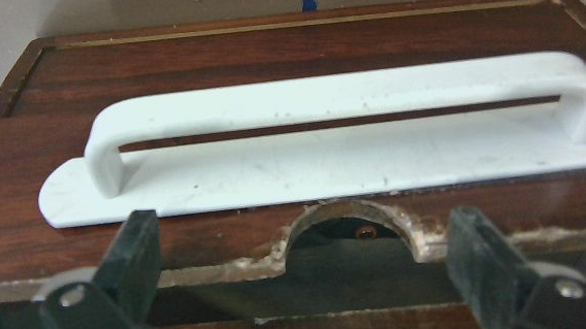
Horizontal and vertical move so the jaws point at the handle @ (x=508, y=77)?
right 6.8 centimeters, then up 4.3 centimeters
How far must I push the gripper forward so the fingertips line up with the handle @ (x=508, y=77)?
roughly 1.4 centimeters
